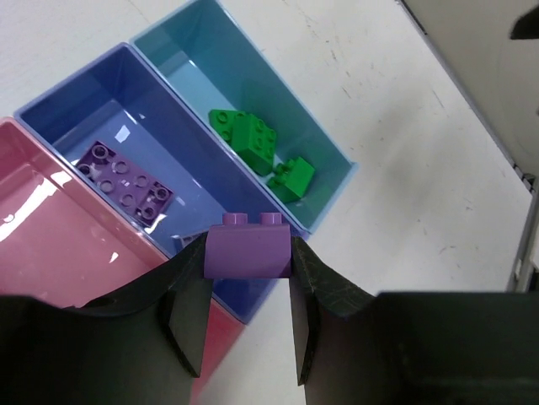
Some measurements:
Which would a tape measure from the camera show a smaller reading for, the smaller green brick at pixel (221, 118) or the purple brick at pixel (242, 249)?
The purple brick
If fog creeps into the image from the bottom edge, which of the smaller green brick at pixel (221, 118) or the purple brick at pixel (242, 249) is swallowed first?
The purple brick
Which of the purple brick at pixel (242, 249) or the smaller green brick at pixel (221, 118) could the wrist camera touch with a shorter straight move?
The purple brick
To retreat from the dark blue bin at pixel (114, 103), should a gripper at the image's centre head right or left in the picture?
Right
